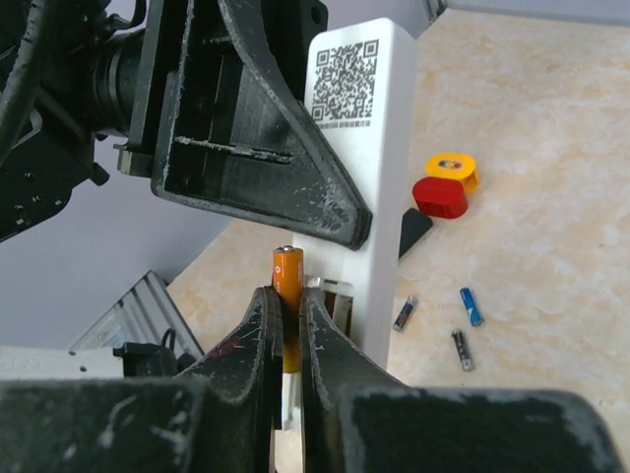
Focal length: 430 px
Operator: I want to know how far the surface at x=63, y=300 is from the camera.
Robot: About 26.3 inches from the camera.
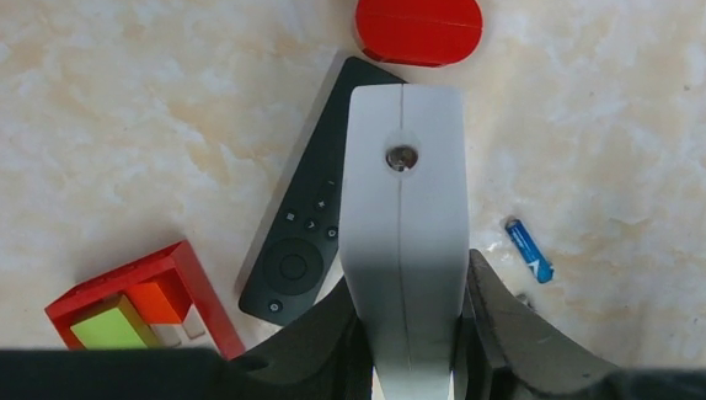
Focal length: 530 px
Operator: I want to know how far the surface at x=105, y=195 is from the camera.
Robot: About 11.7 inches from the camera.
